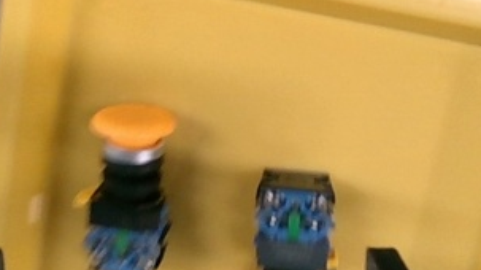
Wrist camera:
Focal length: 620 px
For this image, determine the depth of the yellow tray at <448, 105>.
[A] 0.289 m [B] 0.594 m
A
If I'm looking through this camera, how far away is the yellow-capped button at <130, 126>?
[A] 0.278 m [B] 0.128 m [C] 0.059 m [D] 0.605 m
A
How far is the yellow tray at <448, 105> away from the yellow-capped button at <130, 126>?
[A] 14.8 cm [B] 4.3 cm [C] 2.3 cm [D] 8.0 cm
A
